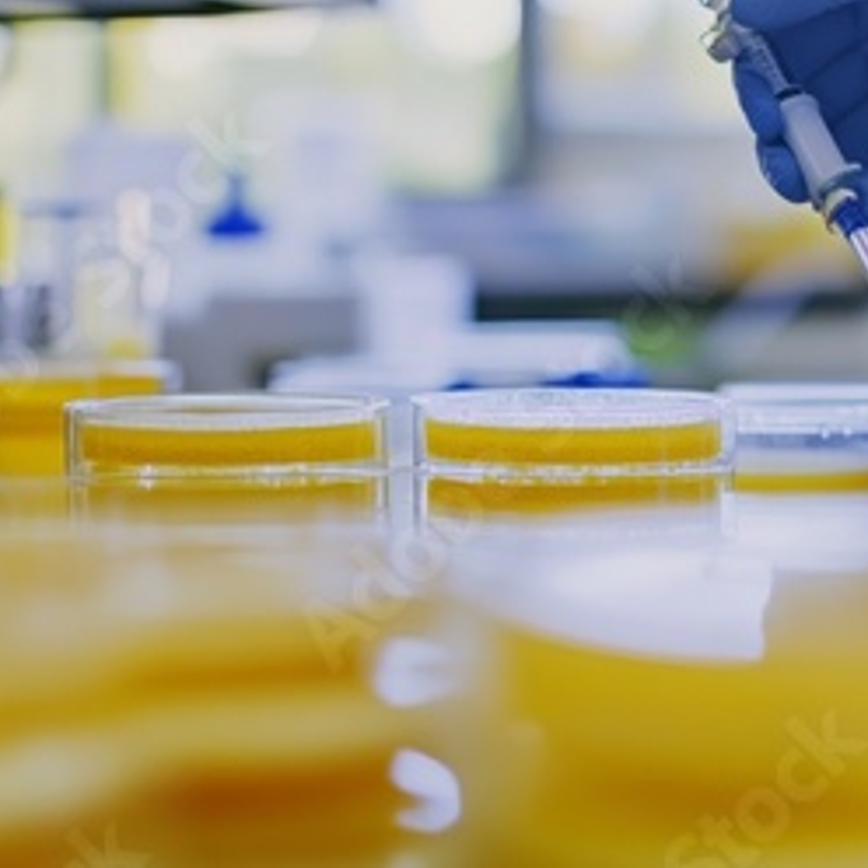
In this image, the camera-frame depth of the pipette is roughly 98.0 cm.
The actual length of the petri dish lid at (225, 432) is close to 9.0 cm.
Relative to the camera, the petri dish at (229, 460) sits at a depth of 78.8 cm.
